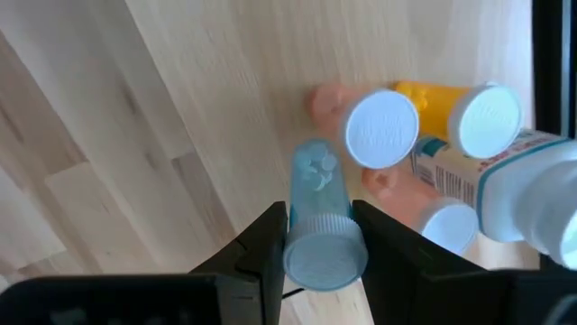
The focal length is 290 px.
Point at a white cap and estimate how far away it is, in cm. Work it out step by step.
Position in the image: (381, 120)
Opposite edges: (347, 149), (415, 108)
Size in pixels = √((415 − 347)² + (149 − 108)²) = 79 px
Actual size ≈ 2.5 cm
Depth = focal length × actual size / size in pixels = 290 × 2.5 / 79 = 9.2 cm
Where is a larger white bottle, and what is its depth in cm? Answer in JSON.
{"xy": [516, 185], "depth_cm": 11.1}
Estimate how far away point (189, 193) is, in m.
0.19
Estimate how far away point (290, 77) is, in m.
0.14
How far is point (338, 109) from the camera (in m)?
0.13
